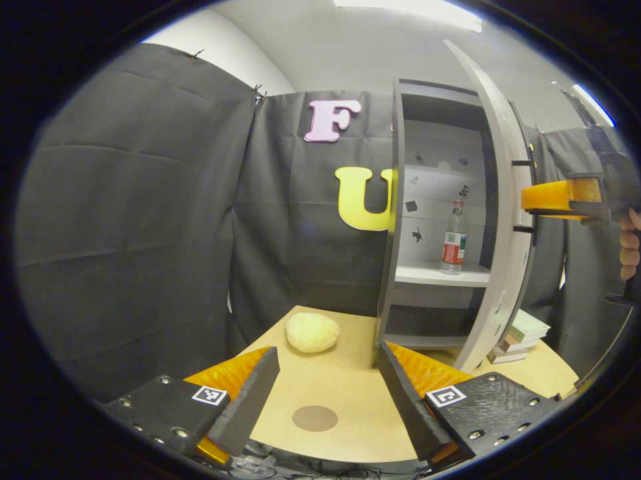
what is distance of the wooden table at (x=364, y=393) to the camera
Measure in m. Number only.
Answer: 0.450
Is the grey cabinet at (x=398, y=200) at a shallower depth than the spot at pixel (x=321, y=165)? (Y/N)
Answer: Y.
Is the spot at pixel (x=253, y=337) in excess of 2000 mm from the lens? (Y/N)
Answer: N.
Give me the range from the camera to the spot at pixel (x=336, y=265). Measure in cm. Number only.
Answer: 103.7
